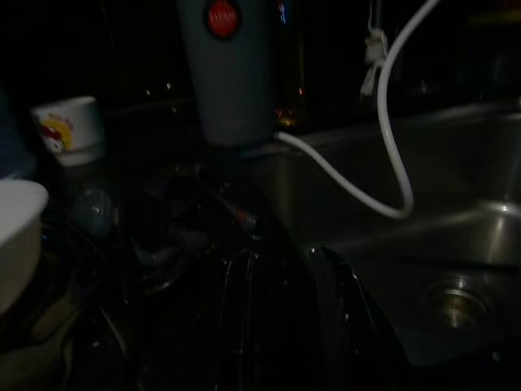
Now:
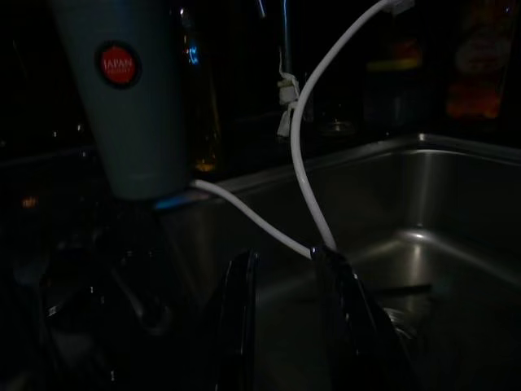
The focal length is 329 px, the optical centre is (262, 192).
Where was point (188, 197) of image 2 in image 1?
[270, 148]
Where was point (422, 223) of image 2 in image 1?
[509, 196]
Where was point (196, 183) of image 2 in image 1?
[279, 135]
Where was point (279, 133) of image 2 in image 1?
[362, 91]
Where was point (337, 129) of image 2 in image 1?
[423, 90]
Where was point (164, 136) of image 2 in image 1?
[256, 87]
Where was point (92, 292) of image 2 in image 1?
[200, 208]
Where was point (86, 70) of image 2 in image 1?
[194, 22]
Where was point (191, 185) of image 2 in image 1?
[275, 136]
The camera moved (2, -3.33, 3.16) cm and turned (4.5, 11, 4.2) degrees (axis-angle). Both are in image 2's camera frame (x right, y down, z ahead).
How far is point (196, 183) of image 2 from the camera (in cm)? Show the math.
Match in image 1: (279, 135)
Lens distortion: small
Without the rotation = (279, 135) rotated by (-4.5, -11, -4.2) degrees = (212, 162)
Shift in y = 162 - 183 = -21 px
Pixels from centre = 162 - 192 = -30 px
Depth = (focal length × move down - pixels from centre × move ahead) / shift = (329 × (-3.33) - (-30) × 3.16) / (-21) = (-1095.57 - (-94.8)) / (-21) = -1000.77 / (-21) = 47.7 cm
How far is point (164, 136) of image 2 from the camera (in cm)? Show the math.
Match in image 1: (256, 87)
Lens distortion: small
Without the rotation = (256, 87) rotated by (-4.5, -11, -4.2) degrees = (186, 116)
Shift in x = 186 - 164 = 22 px
Pixels from centre = 186 - 262 = -76 px
Depth = (focal length × move right - pixels from centre × move ahead) / shift = (329 × 2 - (-76) × 3.16) / 22 = (658 - (-240.16)) / 22 = 898.16 / 22 = 40.8 cm
